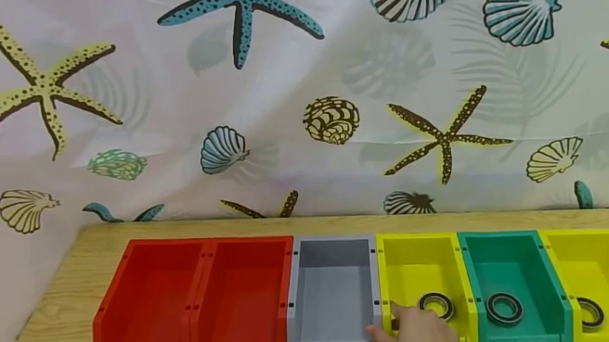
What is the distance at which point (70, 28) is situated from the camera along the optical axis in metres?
0.572

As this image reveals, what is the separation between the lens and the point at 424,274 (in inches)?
28.49

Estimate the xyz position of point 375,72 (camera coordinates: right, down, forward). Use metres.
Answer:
(0.095, -0.146, 0.601)

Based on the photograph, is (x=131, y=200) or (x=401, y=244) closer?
(x=401, y=244)

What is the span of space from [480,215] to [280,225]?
35.3 cm

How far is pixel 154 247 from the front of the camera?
2.382ft

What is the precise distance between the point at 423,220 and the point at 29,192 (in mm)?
603

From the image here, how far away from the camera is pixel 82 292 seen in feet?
2.508

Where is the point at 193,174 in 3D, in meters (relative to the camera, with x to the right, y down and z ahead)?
(-0.177, 0.005, 0.781)

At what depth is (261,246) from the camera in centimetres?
70.8

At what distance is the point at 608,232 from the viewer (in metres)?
0.667

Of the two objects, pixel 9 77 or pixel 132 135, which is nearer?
pixel 9 77

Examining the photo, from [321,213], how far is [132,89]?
380mm

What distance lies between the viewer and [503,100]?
62.6cm

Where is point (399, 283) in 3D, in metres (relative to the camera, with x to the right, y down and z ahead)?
(0.147, 0.191, 0.723)

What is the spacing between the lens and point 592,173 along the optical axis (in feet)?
2.468

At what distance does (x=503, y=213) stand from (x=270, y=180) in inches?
16.64

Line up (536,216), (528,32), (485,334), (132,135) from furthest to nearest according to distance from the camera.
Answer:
(536,216), (132,135), (485,334), (528,32)

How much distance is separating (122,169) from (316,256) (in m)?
0.335

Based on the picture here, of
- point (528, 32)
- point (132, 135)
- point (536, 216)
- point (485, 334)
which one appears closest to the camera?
point (528, 32)

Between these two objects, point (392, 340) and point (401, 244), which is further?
point (401, 244)

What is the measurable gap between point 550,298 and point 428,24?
0.478 m

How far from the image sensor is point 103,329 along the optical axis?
641mm
